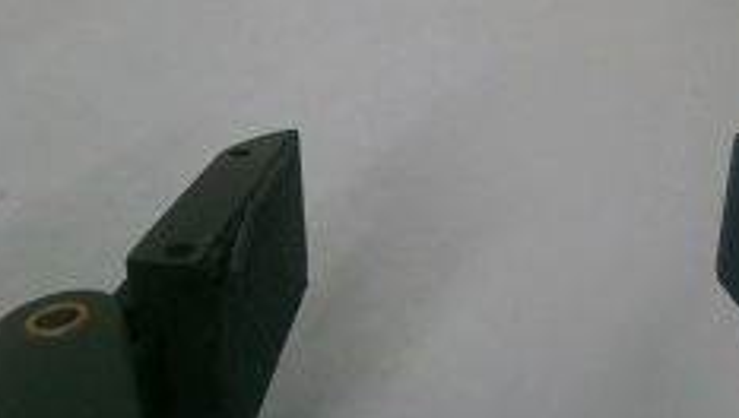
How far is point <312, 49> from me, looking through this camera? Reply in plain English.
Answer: Looking through the camera, point <312, 49> is about 16.7 cm away.
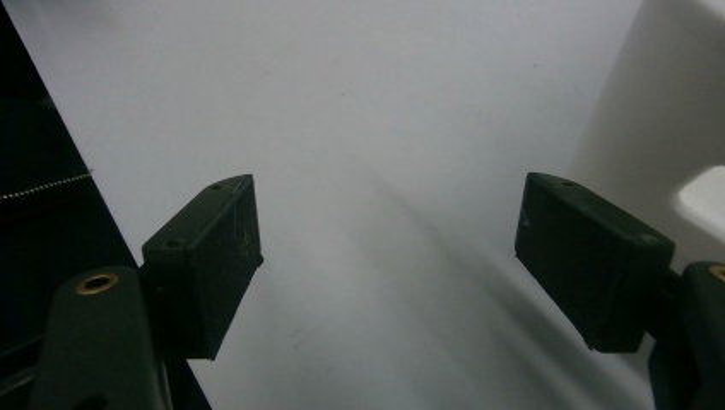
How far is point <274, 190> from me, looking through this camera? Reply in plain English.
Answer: Looking through the camera, point <274, 190> is about 16.3 cm away.
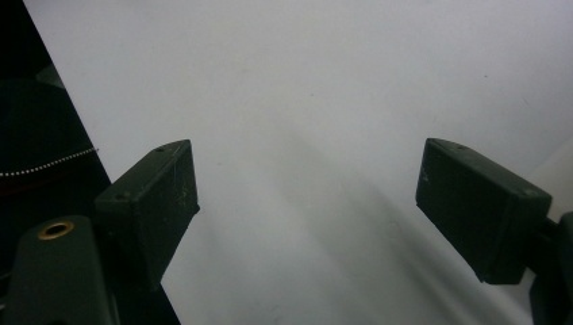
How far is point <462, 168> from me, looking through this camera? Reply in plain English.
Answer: Looking through the camera, point <462, 168> is about 8.2 cm away.
